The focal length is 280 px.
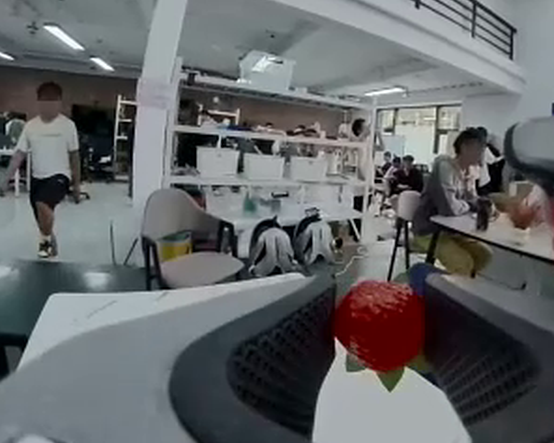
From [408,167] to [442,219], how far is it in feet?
10.772

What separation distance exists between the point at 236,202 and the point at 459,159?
213.2 cm

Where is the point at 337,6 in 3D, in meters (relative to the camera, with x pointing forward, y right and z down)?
(2.107, 0.434, -1.974)

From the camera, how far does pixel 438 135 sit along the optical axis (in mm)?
5208

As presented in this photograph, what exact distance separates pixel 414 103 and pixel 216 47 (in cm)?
429.6

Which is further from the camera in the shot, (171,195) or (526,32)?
(526,32)

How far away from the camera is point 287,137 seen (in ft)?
8.200

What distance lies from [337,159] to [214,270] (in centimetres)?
198.4

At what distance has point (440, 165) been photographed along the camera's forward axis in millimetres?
1519

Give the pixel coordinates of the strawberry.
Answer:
(379,326)

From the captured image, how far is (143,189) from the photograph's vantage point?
2227mm

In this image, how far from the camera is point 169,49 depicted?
195.3 centimetres

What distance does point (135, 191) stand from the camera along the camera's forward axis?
7.262 feet

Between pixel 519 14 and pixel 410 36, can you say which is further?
pixel 519 14

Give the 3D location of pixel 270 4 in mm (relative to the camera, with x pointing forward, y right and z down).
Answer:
(2075, -190, -1841)

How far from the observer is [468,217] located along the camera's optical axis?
1.533m

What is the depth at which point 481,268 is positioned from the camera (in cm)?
161.7

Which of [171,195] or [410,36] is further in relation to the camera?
[410,36]
